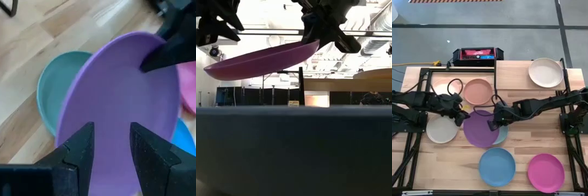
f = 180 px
Must the end effector translate rightward to align with the plate at [124, 103]? True or false? -> True
Along the tool's pointing axis, how far past the tip is the plate at [124, 103]? -> 104 millimetres
